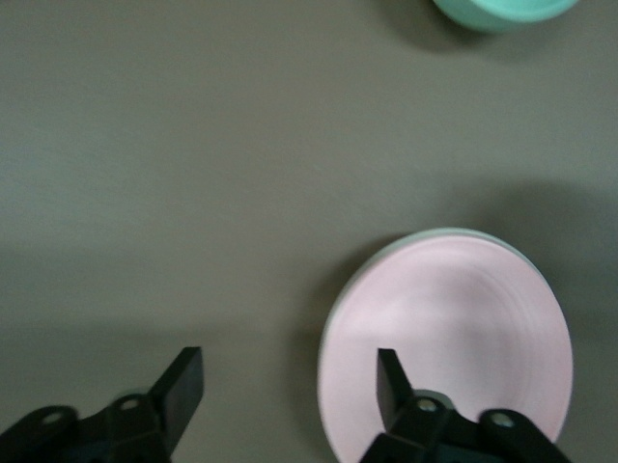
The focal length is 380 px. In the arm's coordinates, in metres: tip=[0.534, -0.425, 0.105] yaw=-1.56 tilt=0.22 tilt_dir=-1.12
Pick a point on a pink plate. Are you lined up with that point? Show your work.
Pink plate: at (470, 318)
Where the gripper would land: (269, 323)
Offset right in the picture ≈ 0.146 m
Offset up in the picture ≈ -0.002 m
Picture right, in the arm's axes = (cos(yaw), sin(yaw)) = (cos(-1.56), sin(-1.56)) = (0.011, -1.000)
Picture up, in the arm's axes = (-sin(yaw), cos(yaw)) = (1.000, 0.011)
Move = offset right × picture right + offset up × picture up = 0.146 × (0.011, -1.000) + (-0.002) × (1.000, 0.011) = (0.000, -0.146) m
Target = tip + move = (0.534, -0.425) + (0.000, -0.146) = (0.534, -0.571) m
Distance to move = √(0.000² + (-0.146)²) = 0.146 m
Lined up (within 0.02 m)? 0.146 ≥ 0.02, so no
